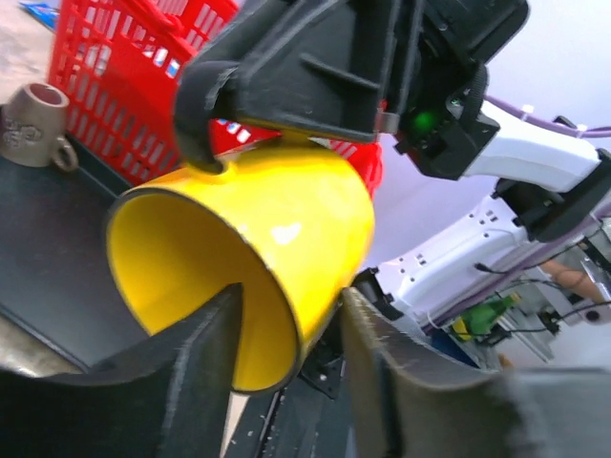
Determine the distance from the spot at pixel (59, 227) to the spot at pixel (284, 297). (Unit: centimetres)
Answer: 42 cm
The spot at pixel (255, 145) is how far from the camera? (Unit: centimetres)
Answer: Roughly 15 cm from the viewpoint.
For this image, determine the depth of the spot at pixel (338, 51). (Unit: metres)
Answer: That's 0.15 m.
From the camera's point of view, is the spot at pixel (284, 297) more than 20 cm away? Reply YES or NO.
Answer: NO.
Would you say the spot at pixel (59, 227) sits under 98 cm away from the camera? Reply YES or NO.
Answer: YES.
